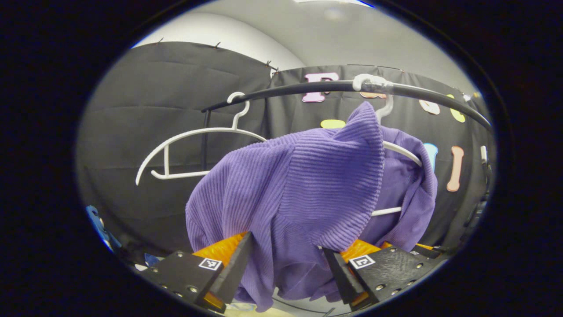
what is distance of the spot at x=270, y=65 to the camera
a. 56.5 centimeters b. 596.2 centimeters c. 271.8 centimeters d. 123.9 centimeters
d. 123.9 centimeters
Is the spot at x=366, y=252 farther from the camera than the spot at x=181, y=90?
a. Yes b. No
b. No
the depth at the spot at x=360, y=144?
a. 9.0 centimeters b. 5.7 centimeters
a. 9.0 centimeters
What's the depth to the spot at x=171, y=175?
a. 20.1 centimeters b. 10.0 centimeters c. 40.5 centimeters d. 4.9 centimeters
a. 20.1 centimeters
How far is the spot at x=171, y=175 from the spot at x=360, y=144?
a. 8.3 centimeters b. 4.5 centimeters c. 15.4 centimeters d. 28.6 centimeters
d. 28.6 centimeters
